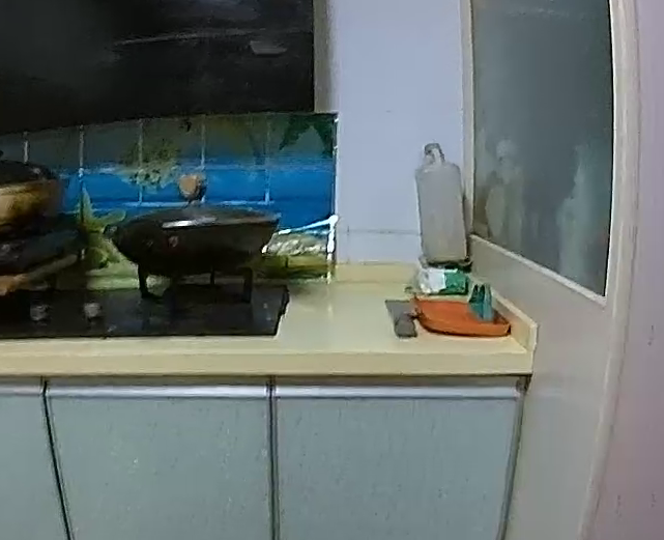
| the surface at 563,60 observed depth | 81 cm. |
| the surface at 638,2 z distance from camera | 58 cm. |
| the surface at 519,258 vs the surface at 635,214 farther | The surface at 519,258. |
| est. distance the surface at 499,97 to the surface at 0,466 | 113 cm. |
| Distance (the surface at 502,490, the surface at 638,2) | 74 cm. |
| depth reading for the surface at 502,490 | 96 cm. |
